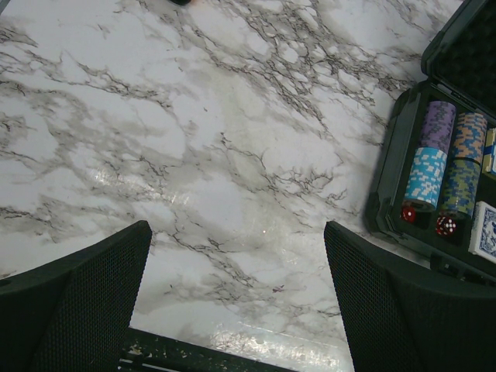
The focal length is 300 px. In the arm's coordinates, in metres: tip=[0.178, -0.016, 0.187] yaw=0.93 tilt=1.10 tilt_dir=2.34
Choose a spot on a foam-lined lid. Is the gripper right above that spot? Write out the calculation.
Foam-lined lid: pixel (459, 58)
Spot straight below the gripper: (193, 240)
Error right in the image ≈ 0.326 m
Error up in the image ≈ 0.232 m
Image right, in the arm's axes = (cos(yaw), sin(yaw)) = (cos(0.93), sin(0.93)) = (0.598, 0.802)
Image up, in the arm's axes = (-sin(yaw), cos(yaw)) = (-0.802, 0.598)
Move = error right × image right + error up × image up = 0.326 × (0.598, 0.802) + 0.232 × (-0.802, 0.598) = (0.009, 0.400) m
Goal = tip + move = (0.178, -0.016) + (0.009, 0.400) = (0.187, 0.384) m
Length of the move = √(0.009² + 0.400²) = 0.400 m
Lined up (within 0.02 m)? 0.400 ≥ 0.02, so no
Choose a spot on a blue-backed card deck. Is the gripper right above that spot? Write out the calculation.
Blue-backed card deck: pixel (483, 239)
Spot straight below the gripper: (193, 240)
Error right in the image ≈ 0.334 m
Error up in the image ≈ 0.000 m
Image right, in the arm's axes = (cos(yaw), sin(yaw)) = (cos(0.93), sin(0.93)) = (0.598, 0.802)
Image up, in the arm's axes = (-sin(yaw), cos(yaw)) = (-0.802, 0.598)
Move = error right × image right + error up × image up = 0.334 × (0.598, 0.802) + 0.000 × (-0.802, 0.598) = (0.200, 0.268) m
Goal = tip + move = (0.178, -0.016) + (0.200, 0.268) = (0.378, 0.252) m
Length of the move = √(0.200² + 0.268²) = 0.334 m
Lined up (within 0.02 m)? 0.334 ≥ 0.02, so no
